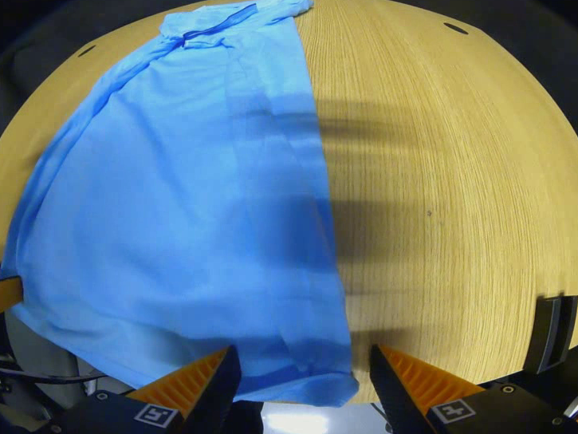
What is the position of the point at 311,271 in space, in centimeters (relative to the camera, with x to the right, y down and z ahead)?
(1.2, 3.2, 13.0)

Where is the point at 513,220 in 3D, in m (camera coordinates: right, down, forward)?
(0.173, -0.003, 0.141)

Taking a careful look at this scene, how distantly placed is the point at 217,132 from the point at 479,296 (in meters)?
0.214

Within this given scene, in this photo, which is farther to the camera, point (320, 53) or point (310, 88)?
point (320, 53)

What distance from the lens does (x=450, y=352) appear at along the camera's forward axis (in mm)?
113

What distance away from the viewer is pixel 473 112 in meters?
0.179

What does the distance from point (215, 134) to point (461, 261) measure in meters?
0.186

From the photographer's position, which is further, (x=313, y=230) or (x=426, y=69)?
(x=426, y=69)

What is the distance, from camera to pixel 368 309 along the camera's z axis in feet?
0.415

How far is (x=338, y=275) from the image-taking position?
0.133m

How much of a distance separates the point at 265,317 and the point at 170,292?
0.058m

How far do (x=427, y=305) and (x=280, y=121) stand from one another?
0.164 metres

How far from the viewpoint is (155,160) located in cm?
15.5

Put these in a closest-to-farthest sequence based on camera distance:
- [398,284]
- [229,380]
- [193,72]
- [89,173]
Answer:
1. [229,380]
2. [398,284]
3. [89,173]
4. [193,72]

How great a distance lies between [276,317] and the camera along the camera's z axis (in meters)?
0.125

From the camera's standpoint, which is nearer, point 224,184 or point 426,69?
point 224,184

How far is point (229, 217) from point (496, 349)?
0.680ft

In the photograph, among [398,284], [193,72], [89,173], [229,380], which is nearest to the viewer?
[229,380]

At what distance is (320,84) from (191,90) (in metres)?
0.106

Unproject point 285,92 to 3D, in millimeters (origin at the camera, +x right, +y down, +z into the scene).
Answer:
(-3, -110, 177)

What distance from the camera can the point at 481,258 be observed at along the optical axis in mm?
133

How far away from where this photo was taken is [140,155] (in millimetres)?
158

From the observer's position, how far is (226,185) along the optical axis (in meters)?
0.147
